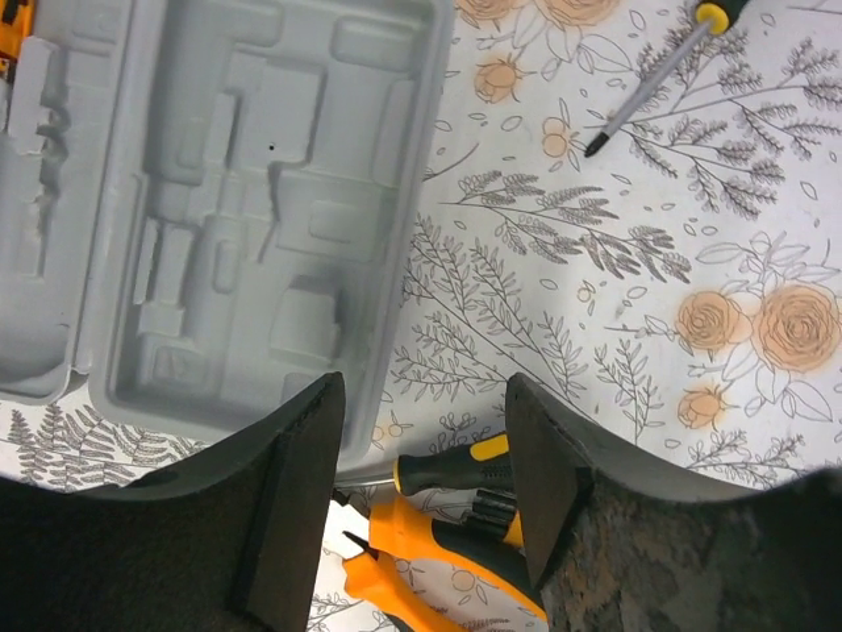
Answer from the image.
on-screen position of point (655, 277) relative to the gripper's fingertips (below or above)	Above
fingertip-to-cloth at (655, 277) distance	136 mm
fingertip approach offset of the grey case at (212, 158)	112 mm
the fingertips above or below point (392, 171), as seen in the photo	Below
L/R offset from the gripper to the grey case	Left: 91 mm
